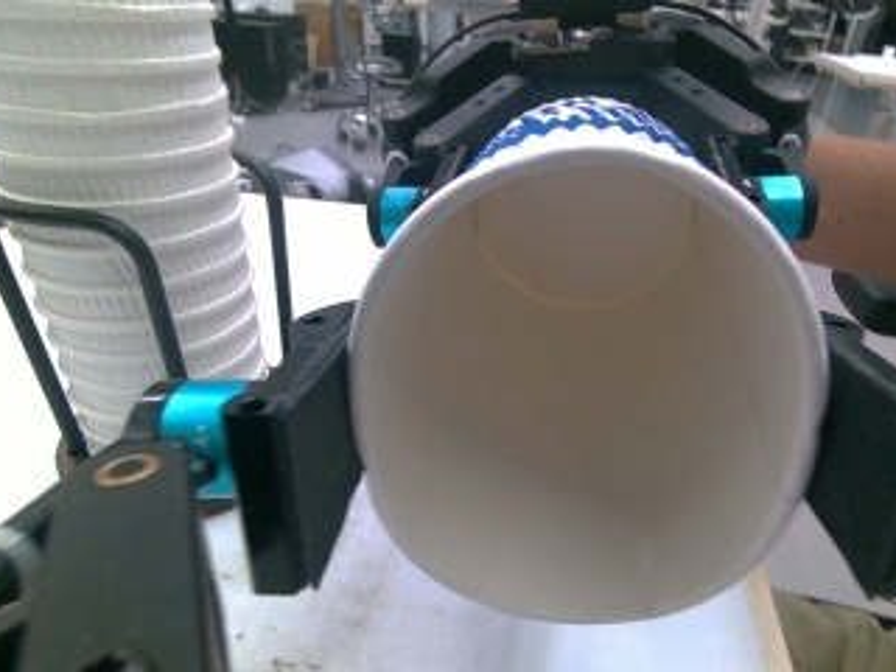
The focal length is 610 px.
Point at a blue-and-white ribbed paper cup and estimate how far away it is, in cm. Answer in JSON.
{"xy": [589, 348], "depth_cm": 14.2}
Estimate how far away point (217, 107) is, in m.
0.216
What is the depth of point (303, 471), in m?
0.076
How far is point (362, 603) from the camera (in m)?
0.222
